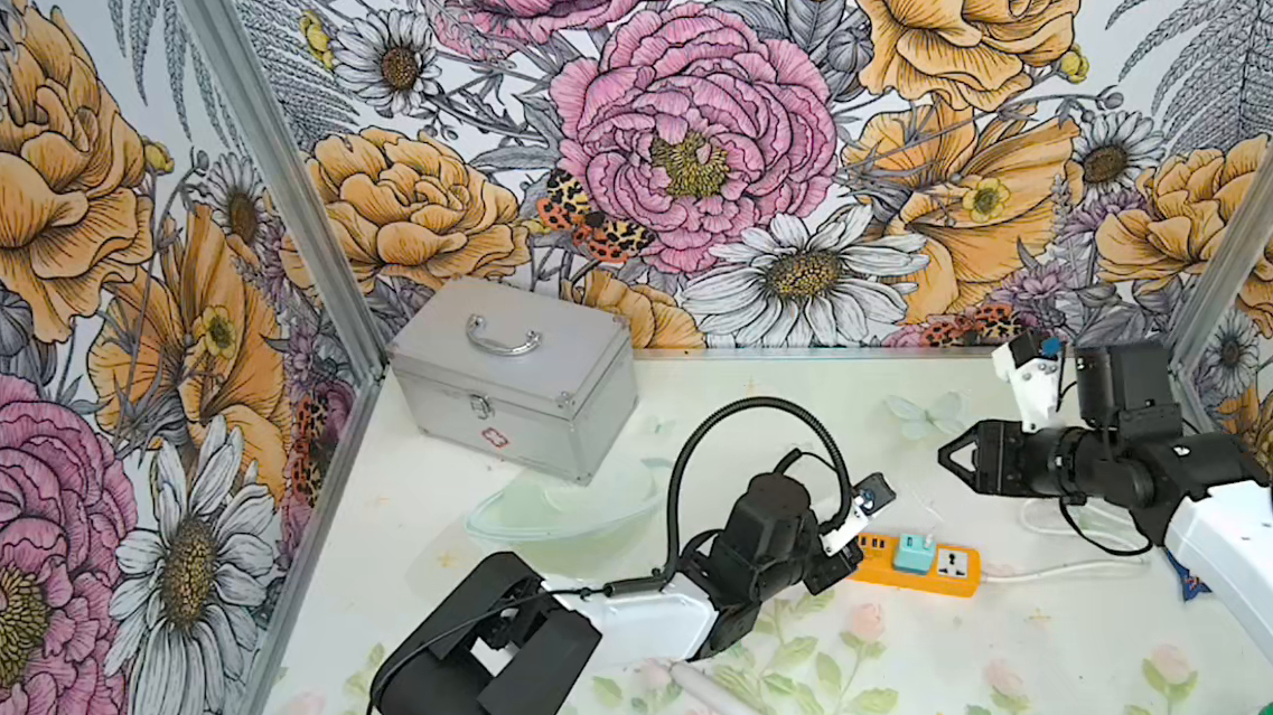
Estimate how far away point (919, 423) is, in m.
1.18
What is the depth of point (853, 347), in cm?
127.8
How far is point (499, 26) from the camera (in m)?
0.91
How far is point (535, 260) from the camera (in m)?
1.15
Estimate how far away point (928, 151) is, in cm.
102.7
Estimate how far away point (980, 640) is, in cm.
95.6
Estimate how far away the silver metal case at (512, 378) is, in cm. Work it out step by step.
Edges: (498, 458), (525, 298)
True span ≈ 20.6 cm
Span in the image = sqrt((525 - 498)^2 + (458 - 298)^2) = 162 px
Focal length ≈ 850 px
Distance = focal length * true span / span in the image = 850 * 20.6 / 162 = 108.1 cm
